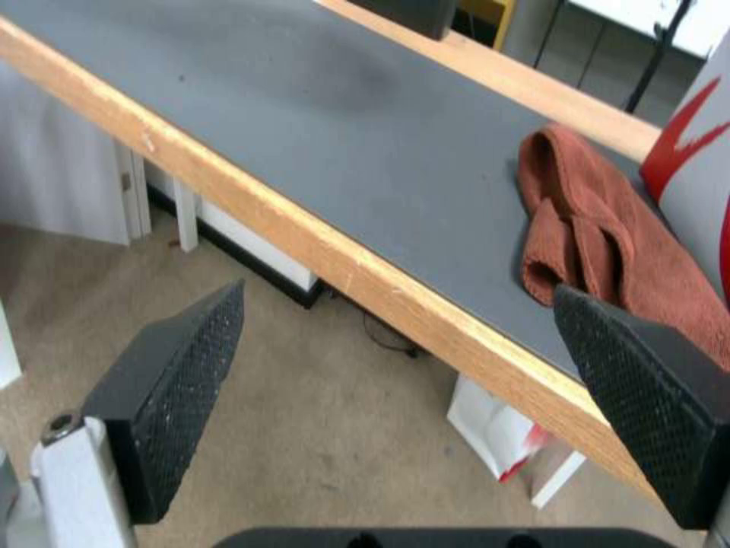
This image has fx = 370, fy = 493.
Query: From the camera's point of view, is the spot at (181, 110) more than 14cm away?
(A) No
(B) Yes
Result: (B) Yes
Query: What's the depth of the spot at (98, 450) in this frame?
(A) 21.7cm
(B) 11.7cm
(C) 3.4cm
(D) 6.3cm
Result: (D) 6.3cm
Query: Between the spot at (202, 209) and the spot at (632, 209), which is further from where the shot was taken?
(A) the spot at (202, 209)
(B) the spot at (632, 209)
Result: (A) the spot at (202, 209)
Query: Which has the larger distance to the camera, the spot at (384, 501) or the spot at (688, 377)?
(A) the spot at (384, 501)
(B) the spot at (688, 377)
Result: (A) the spot at (384, 501)
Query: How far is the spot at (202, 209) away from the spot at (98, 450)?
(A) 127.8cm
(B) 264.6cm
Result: (A) 127.8cm
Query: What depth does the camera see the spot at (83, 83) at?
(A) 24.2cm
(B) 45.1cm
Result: (A) 24.2cm
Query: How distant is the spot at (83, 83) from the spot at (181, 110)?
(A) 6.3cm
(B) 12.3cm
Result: (A) 6.3cm
